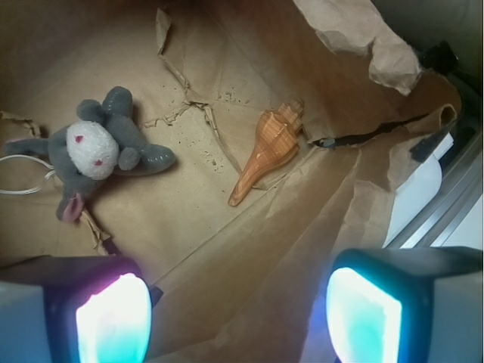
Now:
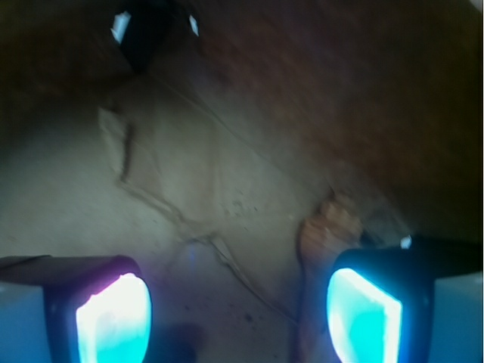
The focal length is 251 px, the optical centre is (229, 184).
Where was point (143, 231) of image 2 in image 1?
[165, 91]
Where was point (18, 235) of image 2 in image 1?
[95, 72]
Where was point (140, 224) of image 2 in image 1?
[165, 86]
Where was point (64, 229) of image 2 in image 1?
[122, 76]
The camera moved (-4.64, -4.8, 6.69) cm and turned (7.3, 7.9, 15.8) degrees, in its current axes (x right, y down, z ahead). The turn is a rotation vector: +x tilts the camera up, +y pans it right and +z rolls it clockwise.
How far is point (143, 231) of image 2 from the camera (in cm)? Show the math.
In image 1: (165, 91)
Lens distortion: small
With the camera's turn undone = (165, 91) rotated by (-7.3, -7.9, -15.8) degrees = (110, 148)
Disparity in y = 148 − 231 = -83 px
Pixels from centre = 148 − 184 = -36 px
Depth = (focal length × move down − pixels from centre × move ahead) ÷ disparity = (251 × (-4.8) − (-36) × 6.69) ÷ (-83) = (-1204.8 − (-240.84)) ÷ (-83) = -963.96 ÷ (-83) = 11.6 cm
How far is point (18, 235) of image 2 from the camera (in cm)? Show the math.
In image 1: (95, 72)
Lens distortion: too large to triangulate
Depth ≈ 9.7 cm
